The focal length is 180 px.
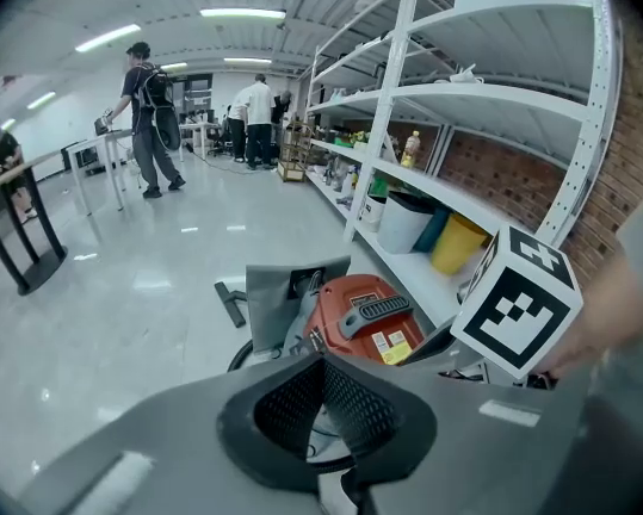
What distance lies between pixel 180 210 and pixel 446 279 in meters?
2.038

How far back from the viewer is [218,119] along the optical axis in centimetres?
355.8

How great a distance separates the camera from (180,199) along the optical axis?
1506mm

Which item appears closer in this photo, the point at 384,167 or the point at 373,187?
the point at 384,167

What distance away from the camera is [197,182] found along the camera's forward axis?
1.923 meters

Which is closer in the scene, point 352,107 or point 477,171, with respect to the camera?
point 477,171

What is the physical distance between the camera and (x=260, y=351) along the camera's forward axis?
21.32 inches

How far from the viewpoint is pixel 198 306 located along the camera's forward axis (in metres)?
0.689

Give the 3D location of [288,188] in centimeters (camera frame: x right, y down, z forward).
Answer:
(-40.3, -83.5, 211.1)

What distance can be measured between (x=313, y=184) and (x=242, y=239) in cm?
162.3

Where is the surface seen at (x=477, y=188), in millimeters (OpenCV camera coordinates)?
(1034, -472, 946)

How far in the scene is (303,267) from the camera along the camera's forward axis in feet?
1.277

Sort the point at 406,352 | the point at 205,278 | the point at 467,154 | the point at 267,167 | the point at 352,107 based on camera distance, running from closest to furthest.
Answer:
the point at 406,352
the point at 205,278
the point at 467,154
the point at 352,107
the point at 267,167

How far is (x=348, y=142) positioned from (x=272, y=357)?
1937 millimetres

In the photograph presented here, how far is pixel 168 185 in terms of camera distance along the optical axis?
179.4 centimetres

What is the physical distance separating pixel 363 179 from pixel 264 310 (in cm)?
102.1

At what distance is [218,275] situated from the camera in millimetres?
853

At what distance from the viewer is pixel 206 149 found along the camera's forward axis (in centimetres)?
353.6

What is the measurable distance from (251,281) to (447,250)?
3.022 feet

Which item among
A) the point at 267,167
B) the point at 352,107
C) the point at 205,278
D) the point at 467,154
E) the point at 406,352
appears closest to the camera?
the point at 406,352

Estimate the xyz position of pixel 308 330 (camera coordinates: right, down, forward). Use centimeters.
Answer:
(-2.2, 12.5, 29.1)

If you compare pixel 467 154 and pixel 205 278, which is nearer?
pixel 205 278

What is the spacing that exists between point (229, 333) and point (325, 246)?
80.7 centimetres
